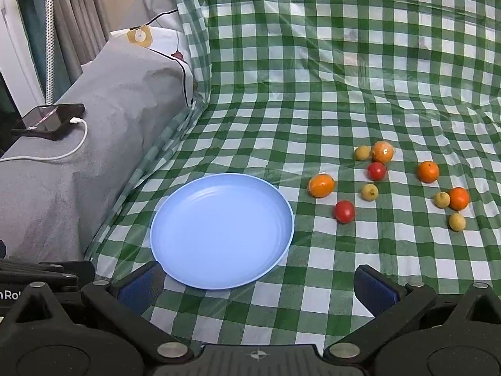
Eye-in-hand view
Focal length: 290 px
Give me the depth of the plate. In centimetres, please. Just the number. 40.2
Width of the plate please. In centimetres, please. Just the number. 19.6
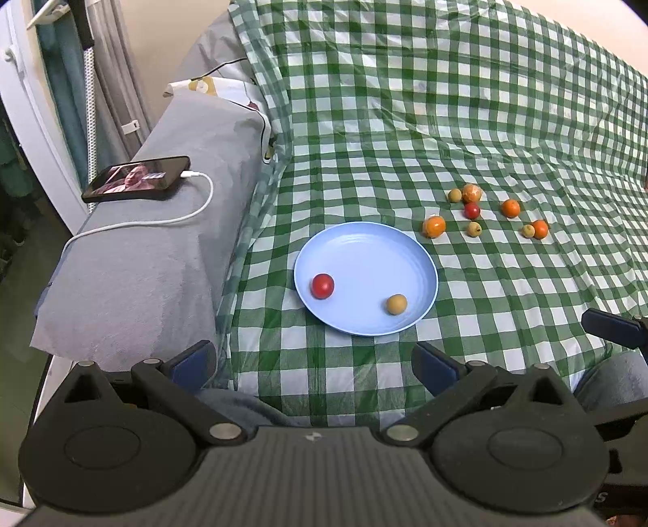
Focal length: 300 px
Give me the depth of the smooth round plate. In centimetres, please. Just the number. 41.9
Width of the smooth round plate please. In centimetres, please. Just the number. 19.7
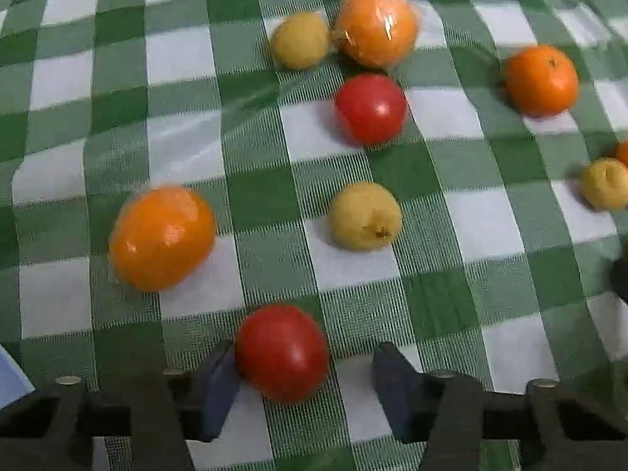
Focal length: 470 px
Give me the depth of the red tomato. In centimetres, please. Just the number. 14.4
Width of the red tomato please. In centimetres, please. Just the number. 3.3
